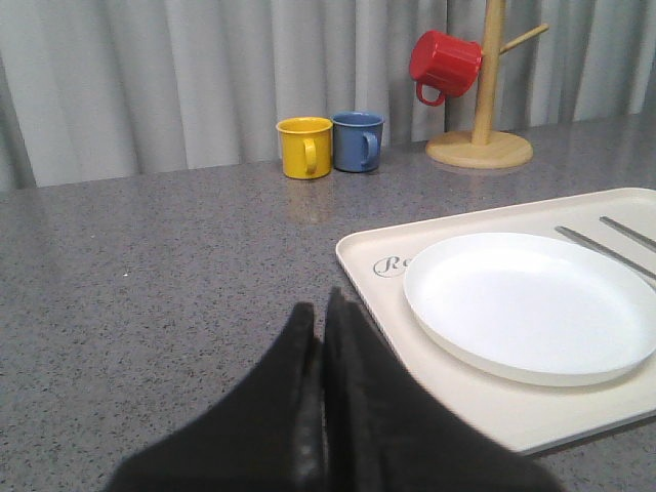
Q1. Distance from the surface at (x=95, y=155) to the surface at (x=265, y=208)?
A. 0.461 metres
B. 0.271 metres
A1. B. 0.271 metres

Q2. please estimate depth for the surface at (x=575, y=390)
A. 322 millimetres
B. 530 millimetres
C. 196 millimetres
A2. A. 322 millimetres

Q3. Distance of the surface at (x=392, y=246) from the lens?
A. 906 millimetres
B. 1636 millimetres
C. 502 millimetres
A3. C. 502 millimetres

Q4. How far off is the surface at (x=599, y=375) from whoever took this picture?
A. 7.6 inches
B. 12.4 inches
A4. B. 12.4 inches

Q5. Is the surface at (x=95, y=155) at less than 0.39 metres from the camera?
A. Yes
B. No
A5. B. No

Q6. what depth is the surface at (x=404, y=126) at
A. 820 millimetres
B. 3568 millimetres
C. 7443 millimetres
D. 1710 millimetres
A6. A. 820 millimetres

